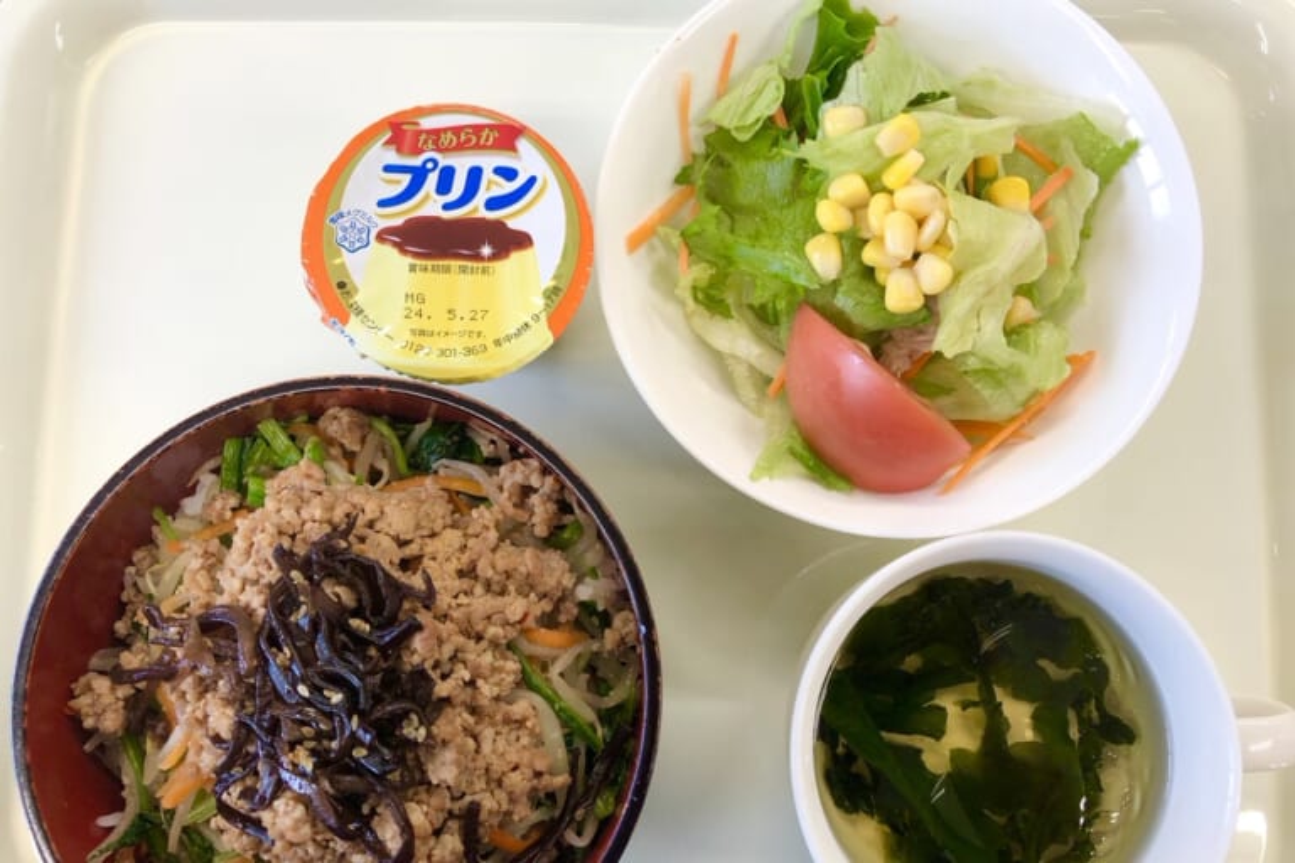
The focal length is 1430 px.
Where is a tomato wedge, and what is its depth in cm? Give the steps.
Position in the image: (864, 412)
Edges: (788, 339), (936, 479)
Span in pixels = √((936 - 788)² + (479 - 339)²) = 204 px
True span ≈ 4.9 cm
Distance from the camera = focal length · true span / span in pixels = 1430 · 4.9 / 204 = 34.3 cm
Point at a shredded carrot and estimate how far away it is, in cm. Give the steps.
Position in the image: (1019, 420)
Edges: (940, 493), (1093, 353)
Span in pixels = √((1093 - 940)² + (493 - 353)²) = 207 px
True span ≈ 5.2 cm
Distance from the camera = focal length · true span / span in pixels = 1430 · 5.2 / 207 = 35.9 cm
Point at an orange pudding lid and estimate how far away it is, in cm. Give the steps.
Position in the image: (447, 243)
Edges: (302, 230), (592, 253)
Span in pixels = √((592 - 302)² + (253 - 230)²) = 291 px
True span ≈ 7.2 cm
Distance from the camera = focal length · true span / span in pixels = 1430 · 7.2 / 291 = 35.4 cm
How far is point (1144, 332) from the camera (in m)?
0.351
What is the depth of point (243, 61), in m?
0.417
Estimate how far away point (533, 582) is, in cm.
34.5
